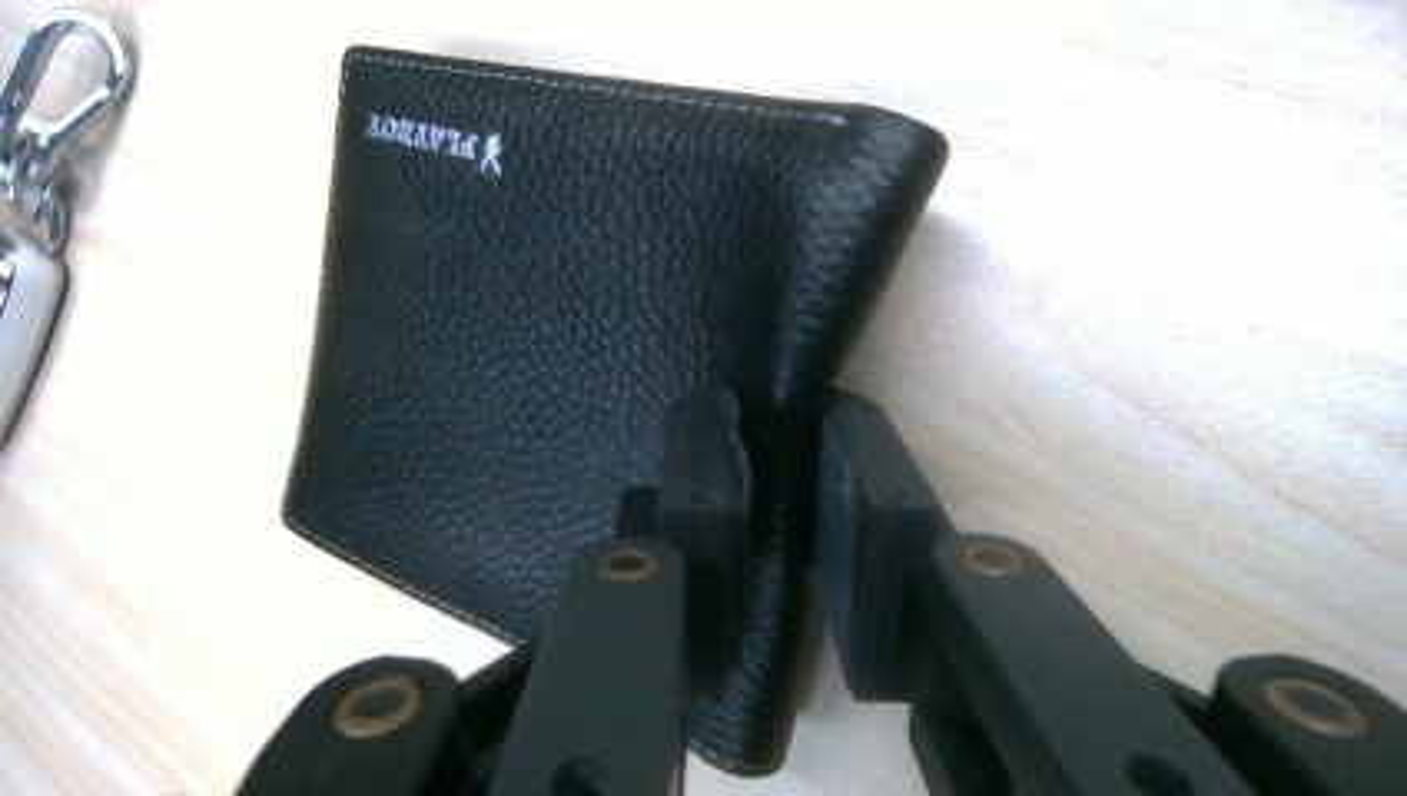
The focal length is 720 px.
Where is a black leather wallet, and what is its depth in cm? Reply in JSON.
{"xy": [618, 240], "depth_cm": 9.7}
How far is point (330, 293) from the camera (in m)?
0.135
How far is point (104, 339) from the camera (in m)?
0.192
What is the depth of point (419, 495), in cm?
12.5
